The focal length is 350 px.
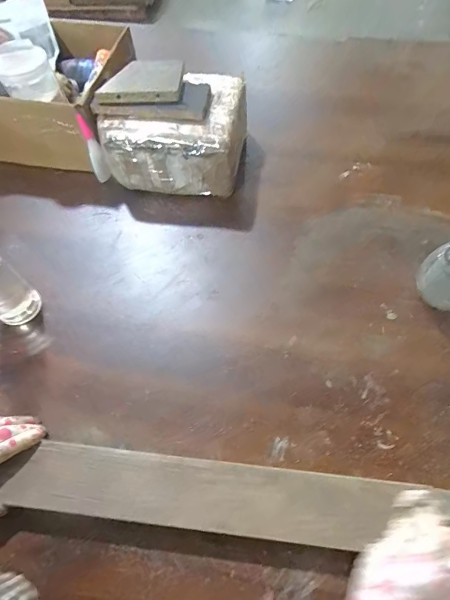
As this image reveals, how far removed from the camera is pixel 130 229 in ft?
2.015

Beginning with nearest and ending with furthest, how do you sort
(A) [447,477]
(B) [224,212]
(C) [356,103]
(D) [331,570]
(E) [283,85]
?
(D) [331,570]
(A) [447,477]
(B) [224,212]
(C) [356,103]
(E) [283,85]

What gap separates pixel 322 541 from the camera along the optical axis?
333 millimetres

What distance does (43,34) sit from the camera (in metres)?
0.732

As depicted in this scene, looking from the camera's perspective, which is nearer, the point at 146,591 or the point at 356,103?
the point at 146,591

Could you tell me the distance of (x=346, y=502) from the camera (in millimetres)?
348

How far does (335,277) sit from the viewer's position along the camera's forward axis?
1.764ft

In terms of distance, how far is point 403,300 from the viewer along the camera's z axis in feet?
1.656

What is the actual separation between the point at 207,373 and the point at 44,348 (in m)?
0.244

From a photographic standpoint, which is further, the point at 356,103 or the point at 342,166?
the point at 356,103

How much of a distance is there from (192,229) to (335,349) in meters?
0.306

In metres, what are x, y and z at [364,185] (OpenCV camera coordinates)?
(0.242, -0.195, 0.620)

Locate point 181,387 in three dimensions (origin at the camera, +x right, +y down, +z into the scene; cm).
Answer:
(-5.9, 12.1, 46.1)

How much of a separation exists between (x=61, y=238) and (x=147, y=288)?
192mm

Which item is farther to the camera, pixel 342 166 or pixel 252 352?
pixel 342 166

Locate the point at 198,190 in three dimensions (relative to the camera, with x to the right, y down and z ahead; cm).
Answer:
(-4.5, -18.3, 62.3)

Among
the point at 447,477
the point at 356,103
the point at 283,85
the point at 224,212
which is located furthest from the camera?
the point at 283,85

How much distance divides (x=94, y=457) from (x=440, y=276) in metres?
0.495

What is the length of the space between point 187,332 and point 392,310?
30.1 cm

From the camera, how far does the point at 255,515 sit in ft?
1.153

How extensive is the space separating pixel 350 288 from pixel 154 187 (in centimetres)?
37.6

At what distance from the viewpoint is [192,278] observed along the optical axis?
555 millimetres

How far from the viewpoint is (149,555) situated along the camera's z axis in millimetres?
360
